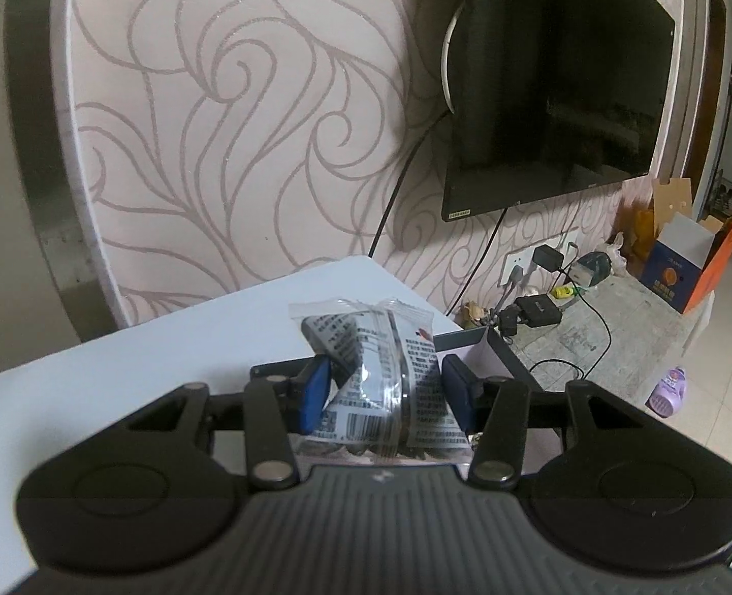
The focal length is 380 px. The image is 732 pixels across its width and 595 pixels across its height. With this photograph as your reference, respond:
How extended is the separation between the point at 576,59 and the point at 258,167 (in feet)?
1.79

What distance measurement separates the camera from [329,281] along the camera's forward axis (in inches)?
14.82

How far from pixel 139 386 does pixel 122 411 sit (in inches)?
1.06

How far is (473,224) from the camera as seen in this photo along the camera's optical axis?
67.5 centimetres

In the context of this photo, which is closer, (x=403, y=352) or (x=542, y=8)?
(x=403, y=352)

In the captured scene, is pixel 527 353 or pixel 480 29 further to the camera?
pixel 527 353

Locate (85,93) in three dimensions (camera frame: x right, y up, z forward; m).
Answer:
(-0.289, 0.197, 0.258)

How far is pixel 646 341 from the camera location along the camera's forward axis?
2.659 ft

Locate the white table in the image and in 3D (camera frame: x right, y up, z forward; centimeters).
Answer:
(125, 365), at (-20.2, -6.0, 26.5)

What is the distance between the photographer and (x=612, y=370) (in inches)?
29.08

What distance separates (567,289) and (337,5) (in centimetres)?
93.6

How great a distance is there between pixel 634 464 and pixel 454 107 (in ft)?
1.53

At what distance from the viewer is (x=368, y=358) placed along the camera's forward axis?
0.419 feet

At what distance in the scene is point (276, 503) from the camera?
0.181 feet

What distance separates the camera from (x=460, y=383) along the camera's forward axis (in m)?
0.11

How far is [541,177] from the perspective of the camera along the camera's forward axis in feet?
1.92

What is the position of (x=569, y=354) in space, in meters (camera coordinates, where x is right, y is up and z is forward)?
(0.474, -0.142, 0.786)

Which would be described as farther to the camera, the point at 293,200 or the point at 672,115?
the point at 672,115
